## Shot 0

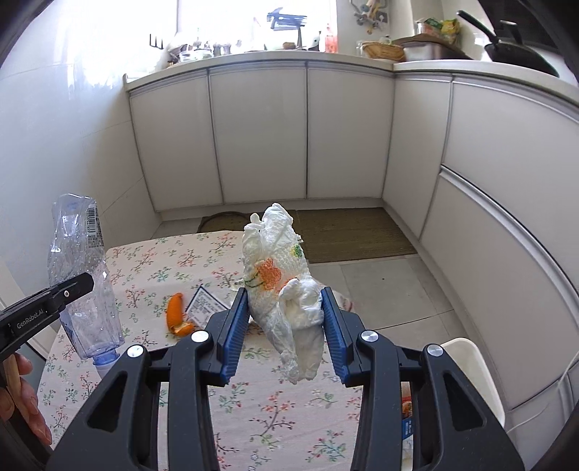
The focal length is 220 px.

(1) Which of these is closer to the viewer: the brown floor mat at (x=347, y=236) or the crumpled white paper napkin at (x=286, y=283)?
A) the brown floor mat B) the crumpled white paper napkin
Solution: B
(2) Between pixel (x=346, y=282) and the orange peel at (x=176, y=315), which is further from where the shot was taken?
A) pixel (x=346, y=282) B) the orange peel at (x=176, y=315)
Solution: A
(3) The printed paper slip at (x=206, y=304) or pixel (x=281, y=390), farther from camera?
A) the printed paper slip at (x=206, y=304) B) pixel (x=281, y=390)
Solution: A
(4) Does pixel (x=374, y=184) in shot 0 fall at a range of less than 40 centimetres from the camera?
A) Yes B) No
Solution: B
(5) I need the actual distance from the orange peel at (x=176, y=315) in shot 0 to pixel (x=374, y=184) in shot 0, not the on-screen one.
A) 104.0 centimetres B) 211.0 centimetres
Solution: A
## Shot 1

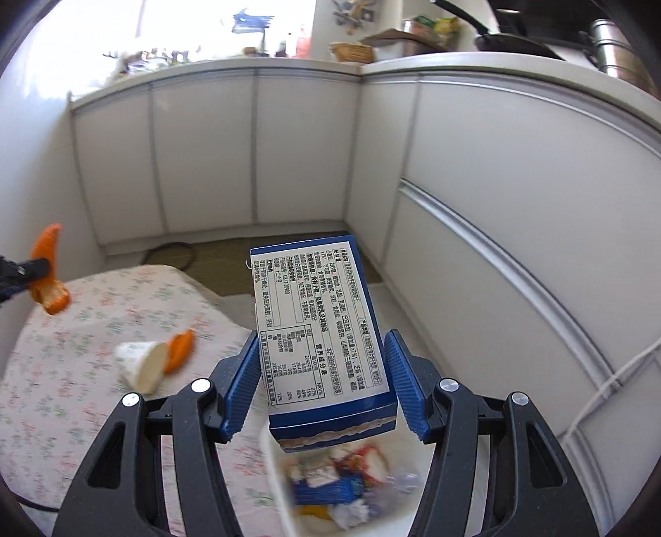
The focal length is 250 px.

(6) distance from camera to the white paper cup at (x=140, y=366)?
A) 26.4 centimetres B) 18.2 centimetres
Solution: A
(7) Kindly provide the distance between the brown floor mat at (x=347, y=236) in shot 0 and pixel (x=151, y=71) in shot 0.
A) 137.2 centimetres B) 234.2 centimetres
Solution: A
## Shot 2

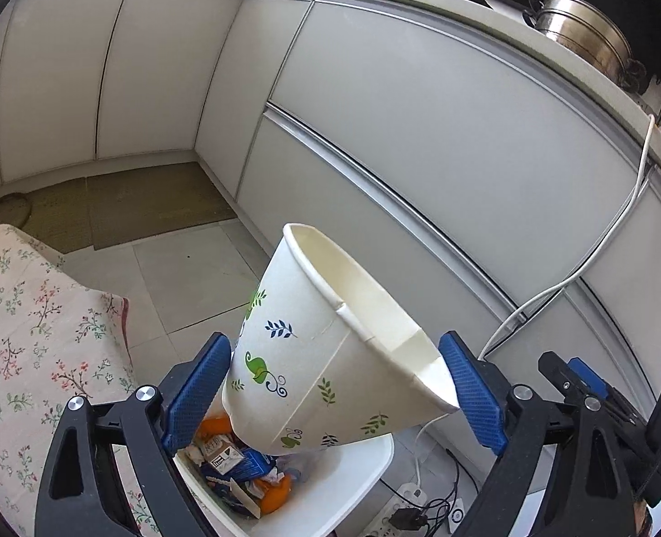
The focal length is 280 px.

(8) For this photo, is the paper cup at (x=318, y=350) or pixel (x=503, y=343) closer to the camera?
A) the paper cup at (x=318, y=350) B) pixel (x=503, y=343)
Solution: A
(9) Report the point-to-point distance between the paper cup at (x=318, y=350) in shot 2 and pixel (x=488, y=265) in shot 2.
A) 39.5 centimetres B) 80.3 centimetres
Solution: A
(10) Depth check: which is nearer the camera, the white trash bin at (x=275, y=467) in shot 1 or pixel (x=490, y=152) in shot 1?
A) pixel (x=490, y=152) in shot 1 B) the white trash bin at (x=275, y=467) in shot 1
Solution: B
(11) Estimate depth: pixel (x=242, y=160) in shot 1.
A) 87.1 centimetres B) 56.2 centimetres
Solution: A
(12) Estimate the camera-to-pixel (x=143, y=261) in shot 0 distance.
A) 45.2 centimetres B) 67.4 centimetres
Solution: A
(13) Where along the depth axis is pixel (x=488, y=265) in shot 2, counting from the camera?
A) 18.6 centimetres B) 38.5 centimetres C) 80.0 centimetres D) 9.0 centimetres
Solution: B
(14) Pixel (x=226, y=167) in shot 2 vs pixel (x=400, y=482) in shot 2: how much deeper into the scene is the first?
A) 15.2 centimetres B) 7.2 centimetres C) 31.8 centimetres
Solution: C
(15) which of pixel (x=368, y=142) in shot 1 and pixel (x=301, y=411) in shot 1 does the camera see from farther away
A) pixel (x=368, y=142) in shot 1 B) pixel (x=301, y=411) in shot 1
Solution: A
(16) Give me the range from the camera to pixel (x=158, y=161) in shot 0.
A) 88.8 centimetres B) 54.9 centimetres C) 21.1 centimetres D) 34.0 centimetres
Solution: A
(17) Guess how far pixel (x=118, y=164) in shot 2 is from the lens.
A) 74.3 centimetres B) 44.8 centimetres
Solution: A
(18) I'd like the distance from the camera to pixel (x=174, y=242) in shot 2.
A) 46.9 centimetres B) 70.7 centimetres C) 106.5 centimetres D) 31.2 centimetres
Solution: B
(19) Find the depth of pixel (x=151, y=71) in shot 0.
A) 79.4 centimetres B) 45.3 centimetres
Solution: A
